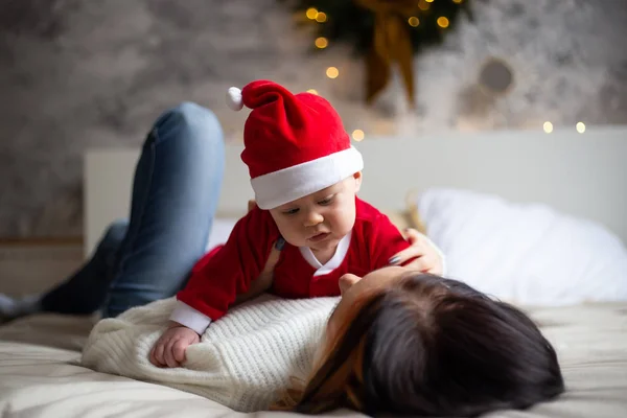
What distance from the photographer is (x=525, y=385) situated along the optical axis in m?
0.67

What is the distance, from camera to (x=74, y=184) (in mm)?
2578

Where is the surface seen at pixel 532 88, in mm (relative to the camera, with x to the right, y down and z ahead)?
(826, -455, 2410)

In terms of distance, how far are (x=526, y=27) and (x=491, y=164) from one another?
0.63 meters

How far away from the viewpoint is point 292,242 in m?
0.99

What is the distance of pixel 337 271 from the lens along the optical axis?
41.1 inches

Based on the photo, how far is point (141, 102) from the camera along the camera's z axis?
8.30 ft

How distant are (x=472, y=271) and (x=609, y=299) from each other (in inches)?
13.1

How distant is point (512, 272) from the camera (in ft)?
5.36

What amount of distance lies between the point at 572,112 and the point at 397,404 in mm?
2037

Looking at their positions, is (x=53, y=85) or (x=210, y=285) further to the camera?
(x=53, y=85)

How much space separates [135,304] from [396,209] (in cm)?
108

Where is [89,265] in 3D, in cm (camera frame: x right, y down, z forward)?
(-55, 14, 156)

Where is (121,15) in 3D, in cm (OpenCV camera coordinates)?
(-75, -76, 251)

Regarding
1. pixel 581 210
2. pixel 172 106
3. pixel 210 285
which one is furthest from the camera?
pixel 172 106

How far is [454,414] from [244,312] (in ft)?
1.32

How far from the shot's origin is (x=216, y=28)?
2.50m

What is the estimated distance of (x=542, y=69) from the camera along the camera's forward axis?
241 cm

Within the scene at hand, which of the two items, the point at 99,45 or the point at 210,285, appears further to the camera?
the point at 99,45

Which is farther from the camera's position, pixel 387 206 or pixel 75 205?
pixel 75 205

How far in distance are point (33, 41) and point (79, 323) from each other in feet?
4.59

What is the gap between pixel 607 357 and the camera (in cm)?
91

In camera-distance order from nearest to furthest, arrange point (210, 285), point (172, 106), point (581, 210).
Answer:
point (210, 285)
point (581, 210)
point (172, 106)
